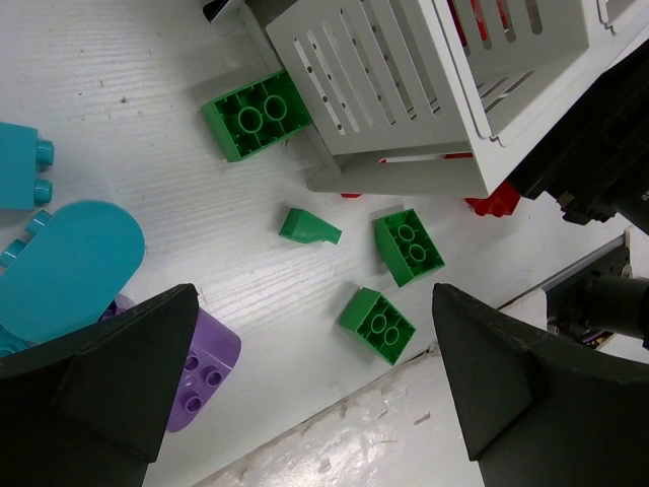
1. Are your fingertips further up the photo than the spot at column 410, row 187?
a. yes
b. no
b.
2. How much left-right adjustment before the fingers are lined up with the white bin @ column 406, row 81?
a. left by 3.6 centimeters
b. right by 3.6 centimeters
b.
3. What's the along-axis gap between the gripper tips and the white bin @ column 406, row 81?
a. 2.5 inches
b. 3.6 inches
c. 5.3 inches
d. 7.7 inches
a.
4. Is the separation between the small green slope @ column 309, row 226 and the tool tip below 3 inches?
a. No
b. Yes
a.
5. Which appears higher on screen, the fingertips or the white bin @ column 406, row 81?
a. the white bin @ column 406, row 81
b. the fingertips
a.
